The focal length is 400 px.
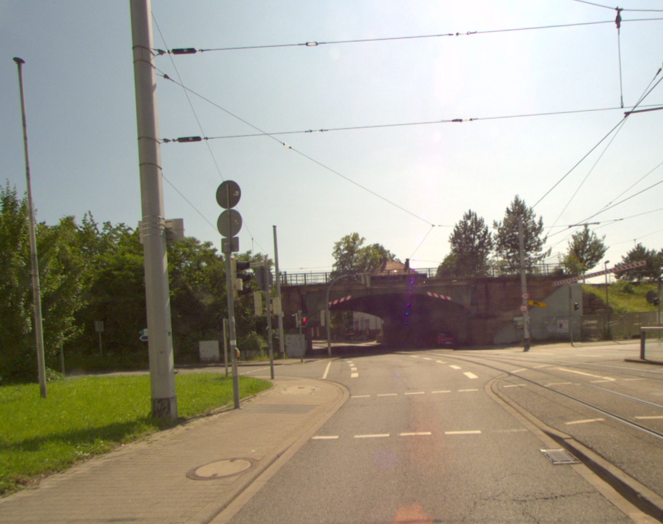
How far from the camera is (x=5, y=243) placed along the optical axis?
563 inches

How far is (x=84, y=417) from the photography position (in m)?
7.59

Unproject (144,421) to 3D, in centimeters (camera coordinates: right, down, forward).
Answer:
(-329, 289, 751)

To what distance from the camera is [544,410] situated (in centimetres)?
638

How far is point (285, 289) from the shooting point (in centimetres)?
3428

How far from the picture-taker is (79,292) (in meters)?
14.8

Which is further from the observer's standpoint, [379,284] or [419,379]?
[379,284]

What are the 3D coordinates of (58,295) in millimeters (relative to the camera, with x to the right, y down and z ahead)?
(-8505, 1262, 14642)

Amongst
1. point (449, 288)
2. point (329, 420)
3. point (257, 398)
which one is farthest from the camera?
point (449, 288)

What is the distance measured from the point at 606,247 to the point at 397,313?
27254 mm

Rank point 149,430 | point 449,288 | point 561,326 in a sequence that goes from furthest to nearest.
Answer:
1. point 449,288
2. point 561,326
3. point 149,430

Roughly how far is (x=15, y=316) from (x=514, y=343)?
99.2ft

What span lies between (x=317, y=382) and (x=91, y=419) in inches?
304

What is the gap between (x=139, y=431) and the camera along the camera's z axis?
682cm

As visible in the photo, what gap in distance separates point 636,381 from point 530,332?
2467cm

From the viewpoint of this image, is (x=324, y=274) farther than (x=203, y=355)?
Yes

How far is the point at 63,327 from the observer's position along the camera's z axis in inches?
573

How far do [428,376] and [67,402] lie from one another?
969 cm

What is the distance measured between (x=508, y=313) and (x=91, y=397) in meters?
29.9

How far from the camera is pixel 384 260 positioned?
256 feet

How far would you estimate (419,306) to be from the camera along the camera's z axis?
129 feet

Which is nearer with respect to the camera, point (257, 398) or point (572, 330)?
point (257, 398)

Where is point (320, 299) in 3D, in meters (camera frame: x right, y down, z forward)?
(-0.63, 3.24, 34.73)
